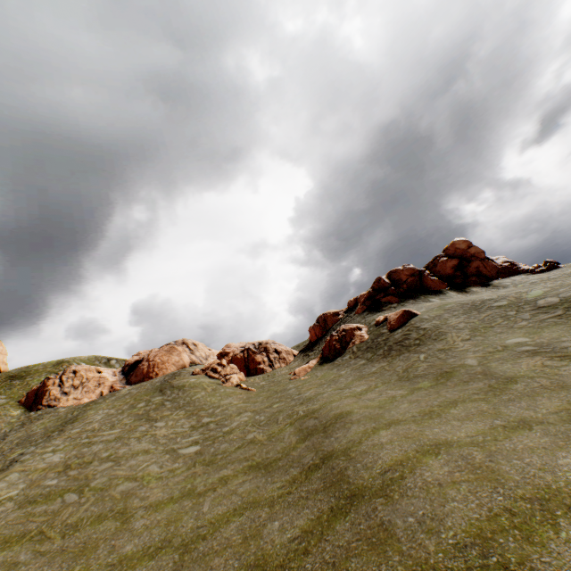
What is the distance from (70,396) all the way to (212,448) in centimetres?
3667

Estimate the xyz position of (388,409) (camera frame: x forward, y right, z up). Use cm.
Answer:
(1327, 479, -578)

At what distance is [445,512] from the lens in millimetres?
6059

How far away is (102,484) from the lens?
49.8ft

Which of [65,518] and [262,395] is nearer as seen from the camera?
[65,518]

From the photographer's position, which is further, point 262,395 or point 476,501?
point 262,395

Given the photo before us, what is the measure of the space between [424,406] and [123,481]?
15744 millimetres

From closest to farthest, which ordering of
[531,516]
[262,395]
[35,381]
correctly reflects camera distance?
[531,516], [262,395], [35,381]

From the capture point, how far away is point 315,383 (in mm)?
25047

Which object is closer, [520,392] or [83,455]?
[520,392]

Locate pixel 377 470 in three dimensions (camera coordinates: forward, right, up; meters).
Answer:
(8.51, 2.75, -5.52)

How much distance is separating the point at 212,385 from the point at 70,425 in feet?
44.0

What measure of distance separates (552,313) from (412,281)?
60.2 feet

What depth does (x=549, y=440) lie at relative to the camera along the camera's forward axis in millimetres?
7672

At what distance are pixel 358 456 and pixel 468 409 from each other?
4.81 metres

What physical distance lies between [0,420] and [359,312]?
1911 inches

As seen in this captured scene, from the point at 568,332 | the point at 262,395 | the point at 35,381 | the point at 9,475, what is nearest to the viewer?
the point at 568,332

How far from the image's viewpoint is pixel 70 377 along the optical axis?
1751 inches

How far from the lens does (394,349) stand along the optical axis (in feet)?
76.3

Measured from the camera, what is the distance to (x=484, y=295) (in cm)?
2862

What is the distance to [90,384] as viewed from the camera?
142 ft

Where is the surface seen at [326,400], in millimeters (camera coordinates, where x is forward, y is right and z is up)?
(18156, 2638, -7291)

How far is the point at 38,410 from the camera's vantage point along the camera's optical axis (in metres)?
38.9
